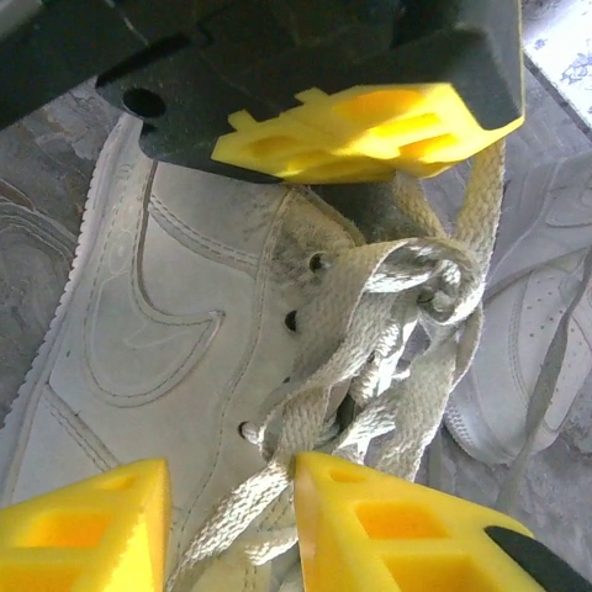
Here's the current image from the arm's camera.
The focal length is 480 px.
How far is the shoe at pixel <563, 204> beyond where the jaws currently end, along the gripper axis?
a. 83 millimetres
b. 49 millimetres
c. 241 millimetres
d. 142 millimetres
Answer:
c
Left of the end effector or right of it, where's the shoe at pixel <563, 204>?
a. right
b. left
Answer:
a
